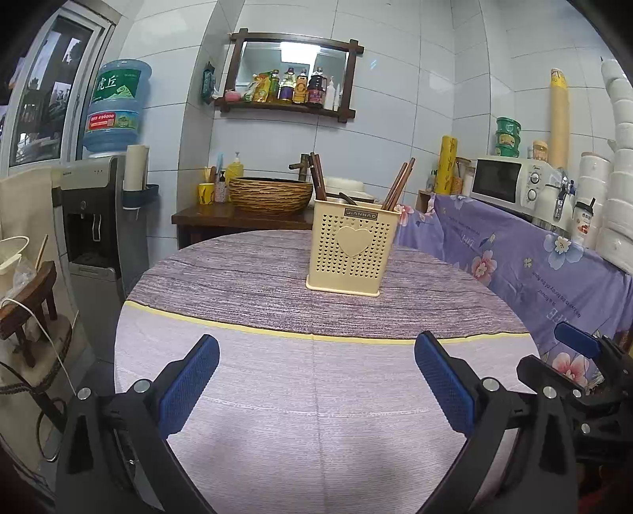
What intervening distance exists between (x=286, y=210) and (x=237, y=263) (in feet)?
1.779

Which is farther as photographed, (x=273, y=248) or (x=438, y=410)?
(x=273, y=248)

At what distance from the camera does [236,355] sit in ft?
0.815

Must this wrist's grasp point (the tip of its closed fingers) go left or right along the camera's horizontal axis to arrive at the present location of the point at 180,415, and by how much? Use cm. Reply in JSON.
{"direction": "left", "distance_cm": 4.8}

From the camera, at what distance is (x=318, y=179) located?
1.331ft

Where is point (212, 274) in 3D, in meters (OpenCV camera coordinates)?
(-0.192, 0.017, 0.417)

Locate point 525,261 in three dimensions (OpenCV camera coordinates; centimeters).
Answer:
(71.7, -1.2, 60.7)

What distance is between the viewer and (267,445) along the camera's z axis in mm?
154

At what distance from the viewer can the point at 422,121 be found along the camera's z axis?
4.021ft

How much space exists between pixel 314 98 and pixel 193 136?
2.047ft

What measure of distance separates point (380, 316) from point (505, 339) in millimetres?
238

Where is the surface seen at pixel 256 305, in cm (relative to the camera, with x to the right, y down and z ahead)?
(-9.0, 6.0, 34.9)

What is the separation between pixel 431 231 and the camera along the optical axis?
100.2cm

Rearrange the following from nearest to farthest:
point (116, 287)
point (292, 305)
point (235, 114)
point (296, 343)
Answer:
point (296, 343) < point (292, 305) < point (116, 287) < point (235, 114)

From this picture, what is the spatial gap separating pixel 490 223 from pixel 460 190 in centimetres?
42.1

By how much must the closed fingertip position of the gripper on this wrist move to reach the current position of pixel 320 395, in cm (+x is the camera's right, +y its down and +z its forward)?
(0.4, 9.3, 8.3)

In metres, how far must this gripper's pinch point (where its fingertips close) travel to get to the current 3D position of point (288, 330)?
0.188

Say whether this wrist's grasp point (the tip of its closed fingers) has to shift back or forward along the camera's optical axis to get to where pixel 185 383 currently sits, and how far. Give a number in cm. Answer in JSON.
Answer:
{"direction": "back", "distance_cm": 5.8}

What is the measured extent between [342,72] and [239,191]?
96.0 centimetres

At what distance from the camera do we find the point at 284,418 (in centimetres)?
18.3

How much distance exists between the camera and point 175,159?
811 mm

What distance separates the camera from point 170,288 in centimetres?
34.9

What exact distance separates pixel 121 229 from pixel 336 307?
2.760 feet

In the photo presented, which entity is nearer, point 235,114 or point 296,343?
point 296,343

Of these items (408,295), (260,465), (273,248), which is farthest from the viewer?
(273,248)

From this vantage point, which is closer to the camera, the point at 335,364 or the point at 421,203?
the point at 335,364

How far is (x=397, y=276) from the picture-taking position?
0.520 m
